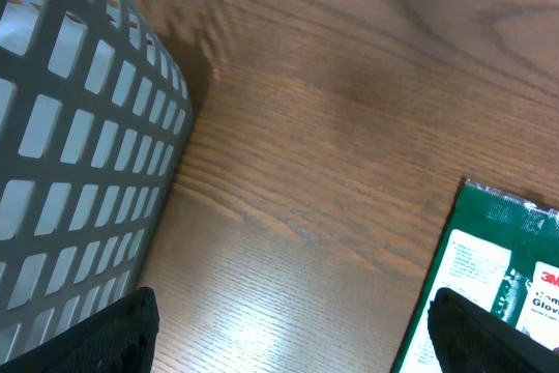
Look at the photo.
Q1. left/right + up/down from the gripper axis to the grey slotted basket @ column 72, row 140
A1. Left by 103 millimetres; up by 22 millimetres.

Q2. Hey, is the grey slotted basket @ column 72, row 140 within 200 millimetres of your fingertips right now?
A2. Yes.

